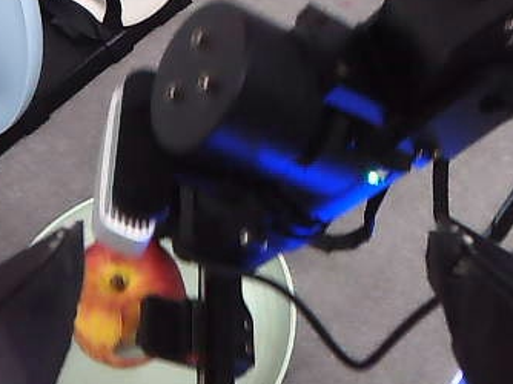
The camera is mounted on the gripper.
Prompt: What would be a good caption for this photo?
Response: Robot arm reaching over fruit

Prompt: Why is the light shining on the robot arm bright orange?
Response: The light on the arm is actually blue, not orange.

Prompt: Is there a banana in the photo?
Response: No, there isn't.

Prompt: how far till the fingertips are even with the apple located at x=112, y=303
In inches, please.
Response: 5.6 inches

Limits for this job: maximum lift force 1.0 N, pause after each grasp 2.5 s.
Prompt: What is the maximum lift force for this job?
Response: 1.0 N

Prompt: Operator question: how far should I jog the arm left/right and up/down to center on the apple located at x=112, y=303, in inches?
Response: left by 2.5 inches, then down by 4.7 inches

